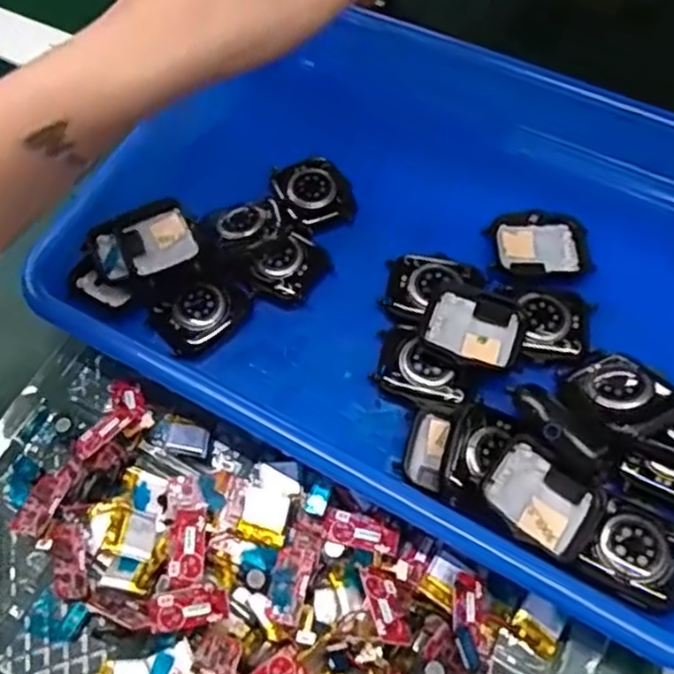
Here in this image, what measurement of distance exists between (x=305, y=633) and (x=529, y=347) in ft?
0.494

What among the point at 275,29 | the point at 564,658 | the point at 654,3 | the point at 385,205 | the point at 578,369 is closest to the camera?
the point at 275,29

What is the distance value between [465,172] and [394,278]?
0.279 ft

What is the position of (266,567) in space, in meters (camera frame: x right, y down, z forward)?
(-0.028, 0.090, 0.283)

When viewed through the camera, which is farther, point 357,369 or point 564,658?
point 357,369

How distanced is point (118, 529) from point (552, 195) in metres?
0.265

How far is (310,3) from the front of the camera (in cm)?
23.9

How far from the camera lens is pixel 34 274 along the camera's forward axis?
319 millimetres

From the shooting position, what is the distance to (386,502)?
0.305m

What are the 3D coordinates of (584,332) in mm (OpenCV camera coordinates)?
(107, -3, 325)

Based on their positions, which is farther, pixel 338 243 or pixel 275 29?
pixel 338 243

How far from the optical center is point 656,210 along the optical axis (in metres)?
0.370

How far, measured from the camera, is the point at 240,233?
335mm

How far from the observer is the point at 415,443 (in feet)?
0.992

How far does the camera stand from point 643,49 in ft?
3.480

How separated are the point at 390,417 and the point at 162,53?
6.86 inches

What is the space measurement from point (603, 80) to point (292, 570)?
1.028 m

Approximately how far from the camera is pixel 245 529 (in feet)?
0.932

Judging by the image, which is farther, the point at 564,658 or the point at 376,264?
the point at 376,264

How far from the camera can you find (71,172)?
251 millimetres

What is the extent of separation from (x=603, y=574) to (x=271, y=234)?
19.6 centimetres

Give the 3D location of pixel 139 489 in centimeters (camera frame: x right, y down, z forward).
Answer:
(-8.5, 6.5, 30.1)

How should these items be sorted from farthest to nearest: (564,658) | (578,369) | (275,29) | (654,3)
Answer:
(654,3) > (578,369) > (564,658) > (275,29)
